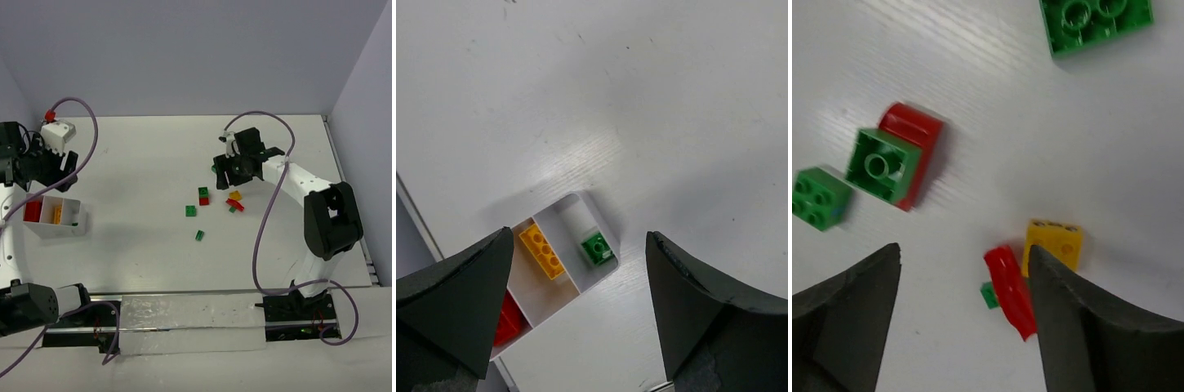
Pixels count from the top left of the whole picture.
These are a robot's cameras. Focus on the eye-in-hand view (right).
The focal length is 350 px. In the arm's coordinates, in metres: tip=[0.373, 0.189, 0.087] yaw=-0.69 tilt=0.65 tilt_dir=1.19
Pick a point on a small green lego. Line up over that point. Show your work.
Small green lego: pixel (818, 198)
Where the gripper would land: (995, 208)
Error right in the picture ≈ -0.116 m
Error up in the picture ≈ 0.004 m
Picture right, in the arm's axes = (cos(yaw), sin(yaw)) = (cos(-0.69), sin(-0.69)) = (0.771, -0.637)
Picture up, in the arm's axes = (-sin(yaw), cos(yaw)) = (0.637, 0.771)
Move = error right × picture right + error up × picture up = -0.116 × (0.771, -0.637) + 0.004 × (0.637, 0.771) = (-0.087, 0.077) m
New position = tip + move = (0.373, 0.189) + (-0.087, 0.077) = (0.286, 0.266) m
Distance to move = √((-0.087)² + 0.077²) = 0.116 m
Lined up before moving (within 0.02 m)? 0.116 ≥ 0.02, so no
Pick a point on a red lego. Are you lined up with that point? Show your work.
Red lego: pixel (1009, 291)
Where the gripper would land: (995, 208)
Error right in the picture ≈ 0.014 m
Error up in the picture ≈ -0.045 m
Picture right, in the arm's axes = (cos(yaw), sin(yaw)) = (cos(-0.69), sin(-0.69)) = (0.771, -0.637)
Picture up, in the arm's axes = (-sin(yaw), cos(yaw)) = (0.637, 0.771)
Move = error right × picture right + error up × picture up = 0.014 × (0.771, -0.637) + (-0.045) × (0.637, 0.771) = (-0.018, -0.044) m
New position = tip + move = (0.373, 0.189) + (-0.018, -0.044) = (0.355, 0.145) m
Distance to move = √((-0.018)² + (-0.044)²) = 0.048 m
Lined up (within 0.02 m)? 0.048 ≥ 0.02, so no
